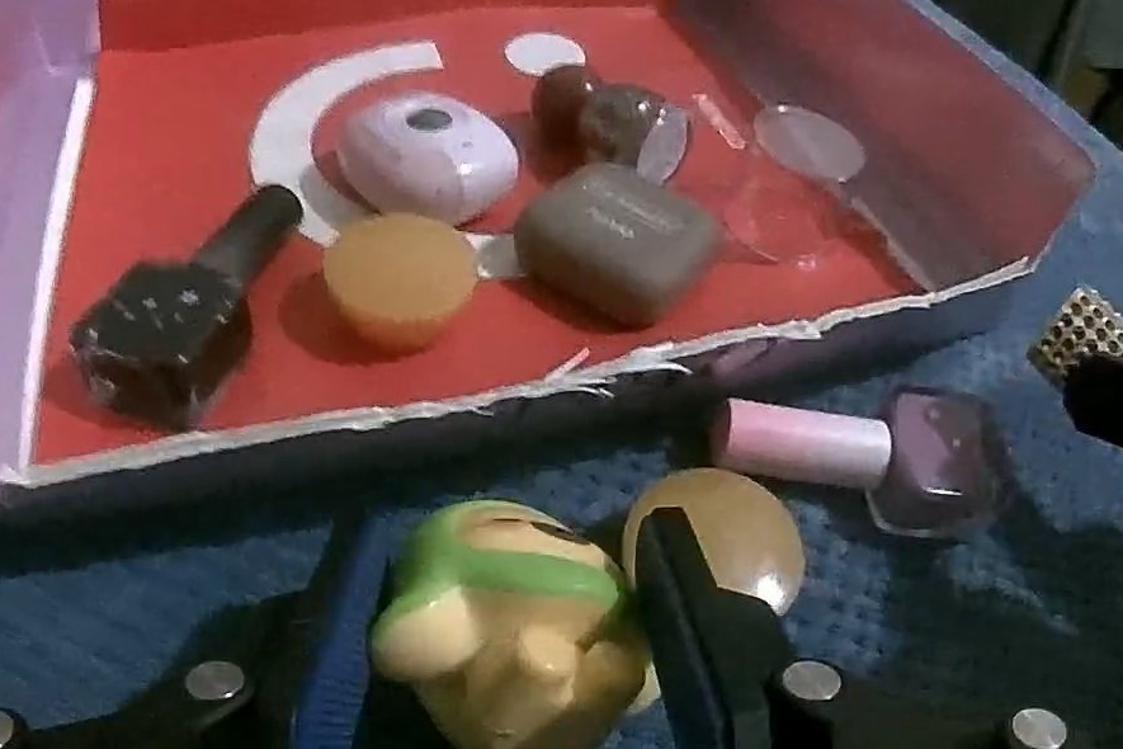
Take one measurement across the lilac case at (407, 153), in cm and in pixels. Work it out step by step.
Physical span ~ 5.3 cm
Edges: (337, 141), (518, 173)
Apparent span = sqrt((518 - 337)**2 + (173 - 141)**2) = 184 px
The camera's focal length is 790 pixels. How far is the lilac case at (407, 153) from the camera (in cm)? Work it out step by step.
Depth = focal length * physical span / apparent span = 790 * 5.3 / 184 = 22.8 cm
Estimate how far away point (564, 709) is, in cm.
9.8
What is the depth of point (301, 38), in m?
0.293
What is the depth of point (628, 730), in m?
0.135
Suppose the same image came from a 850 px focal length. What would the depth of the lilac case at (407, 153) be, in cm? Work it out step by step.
Depth = focal length * physical span / apparent span = 850 * 5.3 / 184 = 24.5 cm
